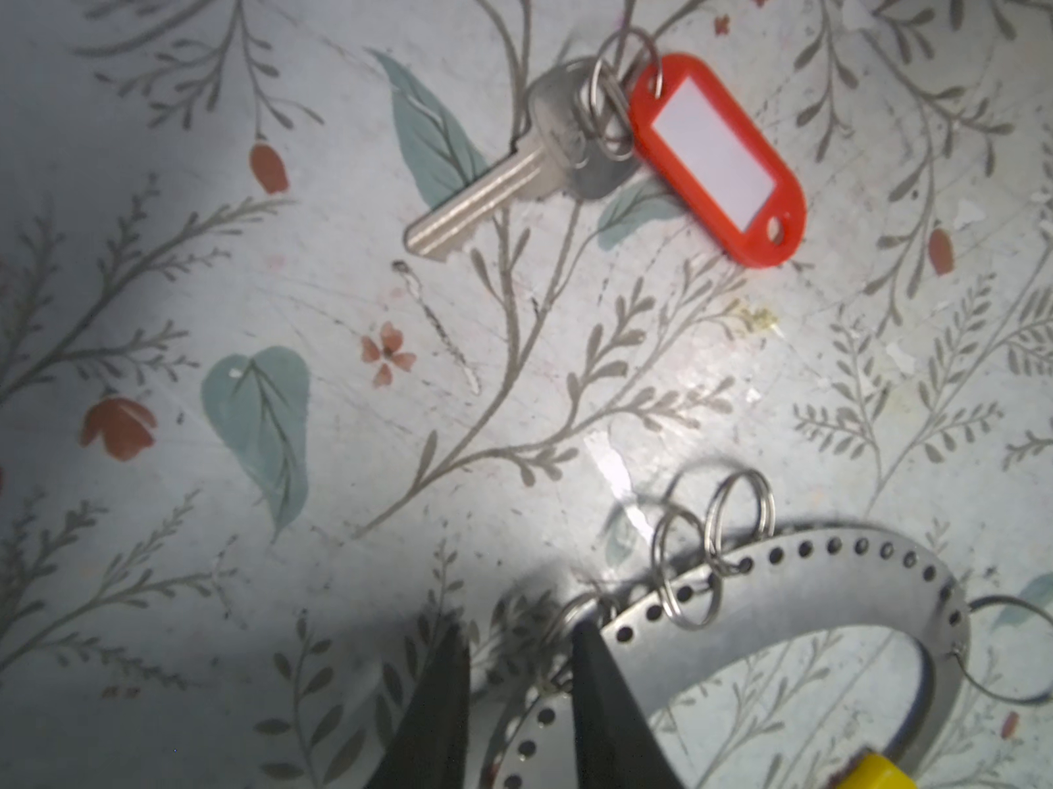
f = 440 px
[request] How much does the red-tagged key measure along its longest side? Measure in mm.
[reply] 49
